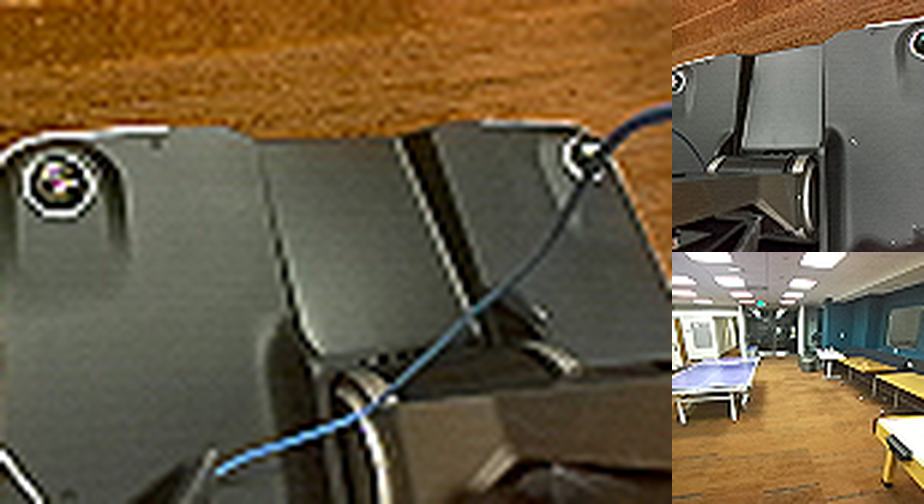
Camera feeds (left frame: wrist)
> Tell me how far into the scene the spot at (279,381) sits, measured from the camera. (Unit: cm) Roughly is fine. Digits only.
42
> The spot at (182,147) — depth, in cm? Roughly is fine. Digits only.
48
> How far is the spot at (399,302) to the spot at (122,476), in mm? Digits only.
278
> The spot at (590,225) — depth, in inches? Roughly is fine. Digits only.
24
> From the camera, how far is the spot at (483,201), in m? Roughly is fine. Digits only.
0.57
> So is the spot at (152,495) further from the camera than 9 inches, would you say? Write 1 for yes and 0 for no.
0
